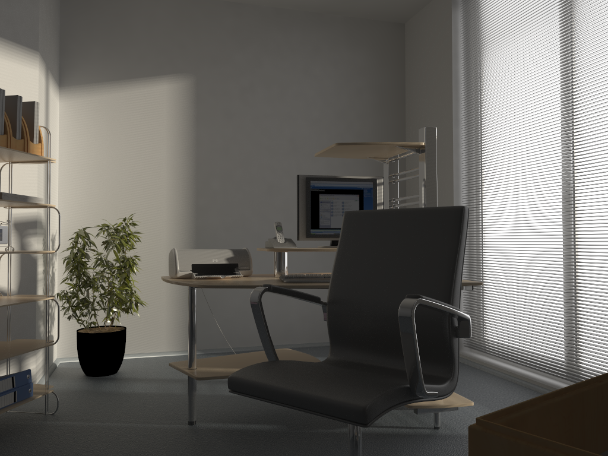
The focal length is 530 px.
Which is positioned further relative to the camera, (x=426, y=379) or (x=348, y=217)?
(x=348, y=217)

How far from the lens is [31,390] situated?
2.69m

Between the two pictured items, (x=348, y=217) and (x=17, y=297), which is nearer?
(x=348, y=217)

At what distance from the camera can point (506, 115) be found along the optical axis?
144 inches

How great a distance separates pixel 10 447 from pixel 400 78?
4.18m

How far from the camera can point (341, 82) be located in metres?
4.80

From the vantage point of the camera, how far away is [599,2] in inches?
116

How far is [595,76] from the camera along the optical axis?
2.93 metres

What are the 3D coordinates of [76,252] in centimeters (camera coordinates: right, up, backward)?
(-154, -16, -358)

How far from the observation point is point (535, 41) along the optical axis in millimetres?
3428

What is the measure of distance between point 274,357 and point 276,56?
349cm

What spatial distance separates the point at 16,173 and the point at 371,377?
2.64 meters

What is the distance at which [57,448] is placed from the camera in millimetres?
2368

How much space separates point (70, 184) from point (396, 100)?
9.67 feet

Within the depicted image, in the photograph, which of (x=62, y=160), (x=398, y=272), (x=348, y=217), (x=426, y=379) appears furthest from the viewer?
(x=62, y=160)

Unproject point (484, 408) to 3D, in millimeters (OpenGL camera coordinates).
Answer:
(1004, -1000, -2923)

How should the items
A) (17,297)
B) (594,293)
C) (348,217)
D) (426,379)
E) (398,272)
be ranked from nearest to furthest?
(426,379)
(398,272)
(348,217)
(17,297)
(594,293)

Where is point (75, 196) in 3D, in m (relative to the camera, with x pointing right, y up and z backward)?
(-1.80, 0.24, -4.14)

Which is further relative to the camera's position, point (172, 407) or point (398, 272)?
point (172, 407)

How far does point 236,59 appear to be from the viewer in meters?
4.53

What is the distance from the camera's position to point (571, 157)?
3140mm

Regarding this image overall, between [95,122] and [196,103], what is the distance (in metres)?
0.82

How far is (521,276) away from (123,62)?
11.3 ft
